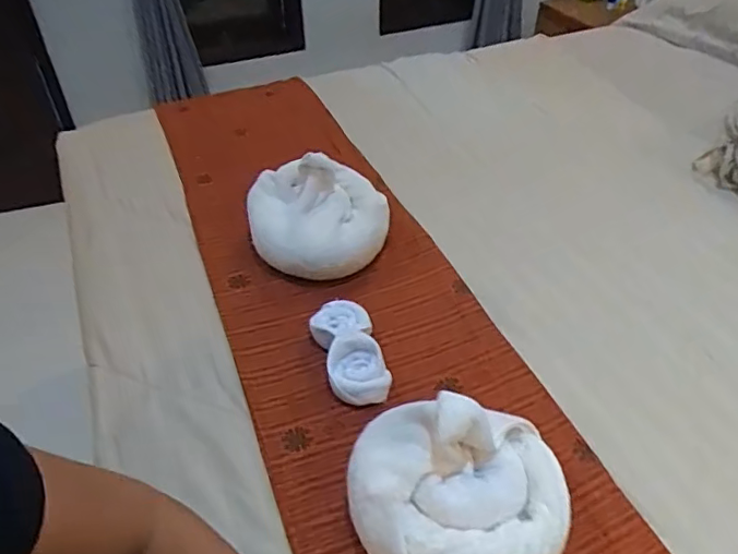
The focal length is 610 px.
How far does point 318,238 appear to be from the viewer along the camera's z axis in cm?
84.8

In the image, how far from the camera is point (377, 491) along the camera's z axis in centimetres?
54.9

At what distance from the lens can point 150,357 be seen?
0.786 meters

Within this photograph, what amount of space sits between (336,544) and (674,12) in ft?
5.253

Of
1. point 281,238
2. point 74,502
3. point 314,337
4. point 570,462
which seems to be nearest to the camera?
point 74,502

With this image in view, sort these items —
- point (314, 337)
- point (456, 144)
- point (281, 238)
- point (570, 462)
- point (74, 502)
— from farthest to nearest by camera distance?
point (456, 144), point (281, 238), point (314, 337), point (570, 462), point (74, 502)

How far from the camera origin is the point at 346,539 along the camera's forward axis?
590 millimetres

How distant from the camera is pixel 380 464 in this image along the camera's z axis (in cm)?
57.0

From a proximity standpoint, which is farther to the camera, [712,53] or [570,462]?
[712,53]

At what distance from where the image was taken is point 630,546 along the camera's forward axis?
577mm

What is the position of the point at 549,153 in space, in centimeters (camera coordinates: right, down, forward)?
(44.2, -30.3, 148.7)

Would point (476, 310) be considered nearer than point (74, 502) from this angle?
No

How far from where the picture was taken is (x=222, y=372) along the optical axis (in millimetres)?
738

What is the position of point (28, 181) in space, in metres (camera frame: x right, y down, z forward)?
(-0.734, -0.206, 1.313)

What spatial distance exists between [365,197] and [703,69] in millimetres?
1015

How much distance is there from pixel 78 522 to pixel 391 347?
44.5cm

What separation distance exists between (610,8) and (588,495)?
2.120 meters

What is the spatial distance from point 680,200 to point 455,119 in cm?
52.5

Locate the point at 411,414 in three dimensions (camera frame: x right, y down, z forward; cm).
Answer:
(4.1, 13.4, 59.0)

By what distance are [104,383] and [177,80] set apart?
38.15 inches

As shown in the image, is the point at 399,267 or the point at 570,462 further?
the point at 399,267

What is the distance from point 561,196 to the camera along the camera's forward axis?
1557mm

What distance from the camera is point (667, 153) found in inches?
60.01
